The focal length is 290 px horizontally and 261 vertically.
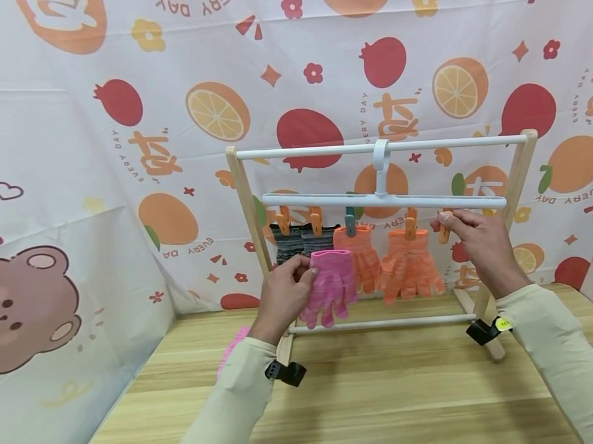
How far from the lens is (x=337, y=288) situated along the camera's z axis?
0.50 meters

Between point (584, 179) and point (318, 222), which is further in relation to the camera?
point (584, 179)

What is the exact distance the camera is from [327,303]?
1.644 ft

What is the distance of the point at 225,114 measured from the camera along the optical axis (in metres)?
0.52

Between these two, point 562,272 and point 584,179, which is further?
point 562,272

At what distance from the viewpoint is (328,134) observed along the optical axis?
1.641ft

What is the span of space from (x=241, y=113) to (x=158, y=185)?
8.77 inches

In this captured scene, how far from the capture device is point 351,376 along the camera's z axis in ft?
1.74

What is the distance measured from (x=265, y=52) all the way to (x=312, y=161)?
0.20 m

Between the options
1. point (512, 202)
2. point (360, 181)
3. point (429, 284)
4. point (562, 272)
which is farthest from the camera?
point (562, 272)

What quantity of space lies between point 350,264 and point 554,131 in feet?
1.64

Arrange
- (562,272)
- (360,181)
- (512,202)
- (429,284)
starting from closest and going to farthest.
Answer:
(512,202) → (429,284) → (360,181) → (562,272)

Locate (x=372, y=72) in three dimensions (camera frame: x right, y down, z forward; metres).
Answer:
(0.123, -0.270, 0.457)

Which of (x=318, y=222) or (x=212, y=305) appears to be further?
(x=212, y=305)

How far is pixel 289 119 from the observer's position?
50.1cm

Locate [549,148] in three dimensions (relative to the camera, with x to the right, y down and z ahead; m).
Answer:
(0.515, -0.168, 0.513)

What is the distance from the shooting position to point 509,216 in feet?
1.41

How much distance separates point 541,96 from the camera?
0.46 metres

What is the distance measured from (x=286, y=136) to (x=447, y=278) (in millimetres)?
542

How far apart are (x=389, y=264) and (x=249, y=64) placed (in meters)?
0.42

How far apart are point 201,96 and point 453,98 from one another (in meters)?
0.42

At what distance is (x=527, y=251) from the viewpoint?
2.046 feet

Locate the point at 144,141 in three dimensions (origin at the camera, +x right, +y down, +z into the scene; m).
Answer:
(-0.257, -0.156, 0.564)
